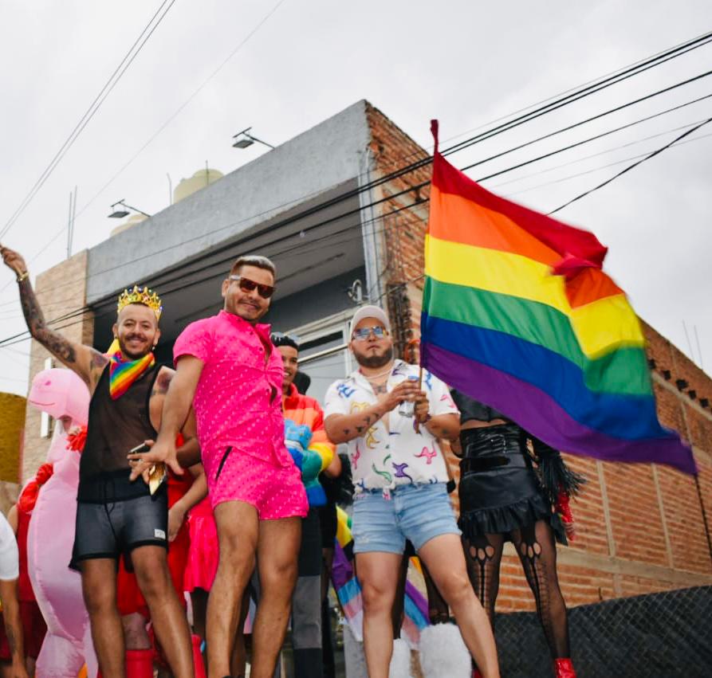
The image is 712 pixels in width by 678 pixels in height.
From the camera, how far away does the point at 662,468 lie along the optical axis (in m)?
13.0

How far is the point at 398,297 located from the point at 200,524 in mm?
4011

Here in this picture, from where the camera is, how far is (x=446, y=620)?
4.32m

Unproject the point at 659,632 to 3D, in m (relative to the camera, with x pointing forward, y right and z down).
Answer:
(4.59, 1.81, 1.75)

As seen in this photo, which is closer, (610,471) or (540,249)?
(540,249)

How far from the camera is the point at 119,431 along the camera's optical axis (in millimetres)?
3545

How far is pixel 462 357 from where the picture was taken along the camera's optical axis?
388 centimetres

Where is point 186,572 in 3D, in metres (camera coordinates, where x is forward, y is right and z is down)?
(4.13, -0.90, 1.25)

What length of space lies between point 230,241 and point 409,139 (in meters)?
2.55

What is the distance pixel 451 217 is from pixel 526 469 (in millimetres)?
1410

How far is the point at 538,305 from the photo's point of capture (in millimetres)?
4145

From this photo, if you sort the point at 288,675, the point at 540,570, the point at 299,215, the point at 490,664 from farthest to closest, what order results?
the point at 299,215 → the point at 288,675 → the point at 540,570 → the point at 490,664

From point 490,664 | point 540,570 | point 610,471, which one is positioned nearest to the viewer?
point 490,664

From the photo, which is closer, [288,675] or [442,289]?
[442,289]

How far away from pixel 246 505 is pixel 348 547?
2.04m

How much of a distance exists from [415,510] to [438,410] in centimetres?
55

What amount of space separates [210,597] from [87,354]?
156 cm

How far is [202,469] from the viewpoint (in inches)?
156

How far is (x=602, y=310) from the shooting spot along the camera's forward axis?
429 cm

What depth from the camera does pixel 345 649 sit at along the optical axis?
15.1ft

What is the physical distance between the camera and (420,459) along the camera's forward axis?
3.89 metres

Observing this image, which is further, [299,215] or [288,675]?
[299,215]

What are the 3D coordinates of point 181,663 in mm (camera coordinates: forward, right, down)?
(3021, -683, 1269)
